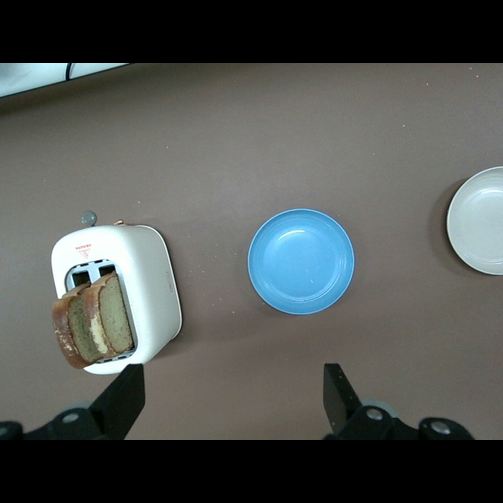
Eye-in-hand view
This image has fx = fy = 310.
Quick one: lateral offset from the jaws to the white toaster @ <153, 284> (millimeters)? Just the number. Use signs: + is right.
-152
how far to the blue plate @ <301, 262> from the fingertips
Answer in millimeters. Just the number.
438
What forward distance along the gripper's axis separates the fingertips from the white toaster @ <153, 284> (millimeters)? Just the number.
324
